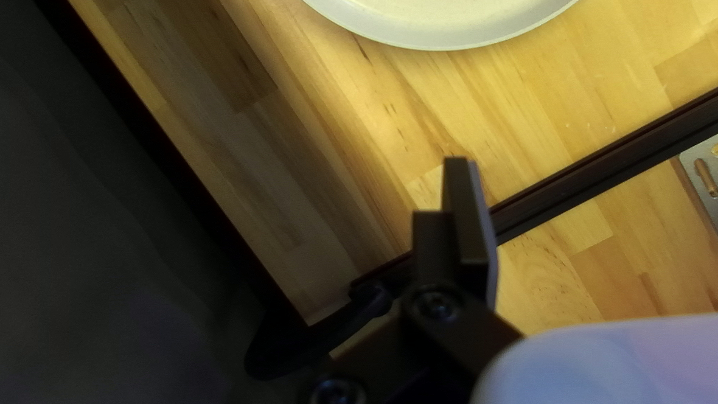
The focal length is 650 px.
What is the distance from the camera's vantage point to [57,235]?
1.452ft

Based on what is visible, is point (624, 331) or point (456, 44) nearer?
point (624, 331)

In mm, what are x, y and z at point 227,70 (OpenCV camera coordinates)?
(-85, -86, 423)

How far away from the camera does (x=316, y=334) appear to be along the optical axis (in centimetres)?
47.4

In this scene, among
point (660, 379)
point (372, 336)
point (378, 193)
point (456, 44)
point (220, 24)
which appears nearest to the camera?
point (660, 379)

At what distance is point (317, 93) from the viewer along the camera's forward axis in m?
0.422

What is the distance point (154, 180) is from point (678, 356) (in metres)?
0.488

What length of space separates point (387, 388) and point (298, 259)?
37.5cm

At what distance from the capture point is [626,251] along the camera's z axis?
0.436 meters

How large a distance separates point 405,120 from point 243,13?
0.402ft

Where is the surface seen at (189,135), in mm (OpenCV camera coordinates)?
(-114, -45, 442)

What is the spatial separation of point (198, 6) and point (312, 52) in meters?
0.077

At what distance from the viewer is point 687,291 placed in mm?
441

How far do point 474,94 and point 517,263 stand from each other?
4.86 inches

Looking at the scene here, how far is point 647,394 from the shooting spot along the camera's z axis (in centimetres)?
6.9

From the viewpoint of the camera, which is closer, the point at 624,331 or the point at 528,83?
the point at 624,331

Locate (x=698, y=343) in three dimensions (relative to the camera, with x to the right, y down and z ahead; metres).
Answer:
(0.040, 0.017, 0.074)

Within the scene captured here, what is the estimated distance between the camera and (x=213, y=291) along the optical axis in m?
0.518

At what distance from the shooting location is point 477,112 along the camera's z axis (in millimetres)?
415

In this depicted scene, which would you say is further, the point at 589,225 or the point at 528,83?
the point at 589,225

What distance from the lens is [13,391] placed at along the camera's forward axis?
1.200 feet

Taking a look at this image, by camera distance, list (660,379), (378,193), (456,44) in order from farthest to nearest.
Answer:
1. (378,193)
2. (456,44)
3. (660,379)

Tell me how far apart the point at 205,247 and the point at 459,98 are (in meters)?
0.229
